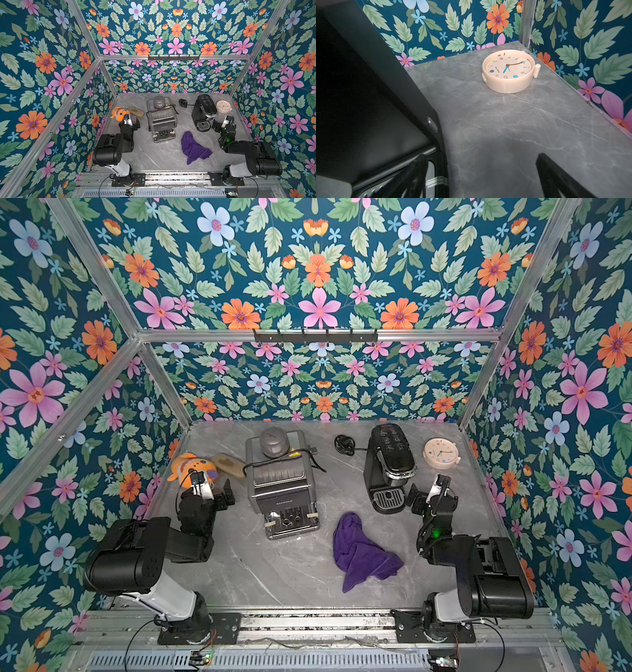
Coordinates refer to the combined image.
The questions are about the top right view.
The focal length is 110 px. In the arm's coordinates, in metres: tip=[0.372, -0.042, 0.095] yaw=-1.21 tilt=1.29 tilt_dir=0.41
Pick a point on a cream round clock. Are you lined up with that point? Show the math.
Cream round clock: at (507, 72)
Where the gripper would land, going straight down: (488, 183)
Gap right in the picture ≈ 0.058 m
Gap up in the picture ≈ 0.192 m
Picture right, in the arm's axes = (cos(yaw), sin(yaw)) = (cos(-1.21), sin(-1.21)) = (0.353, -0.936)
Picture up, in the arm's axes = (-sin(yaw), cos(yaw)) = (0.936, 0.353)
Move = gap right × picture right + gap up × picture up = 0.058 × (0.353, -0.936) + 0.192 × (0.936, 0.353) = (0.200, 0.013) m
Goal = tip + move = (0.372, -0.042) + (0.200, 0.013) = (0.572, -0.029) m
Distance to move = √(0.200² + 0.013²) = 0.200 m
Lined up (within 0.02 m)? 0.200 ≥ 0.02, so no
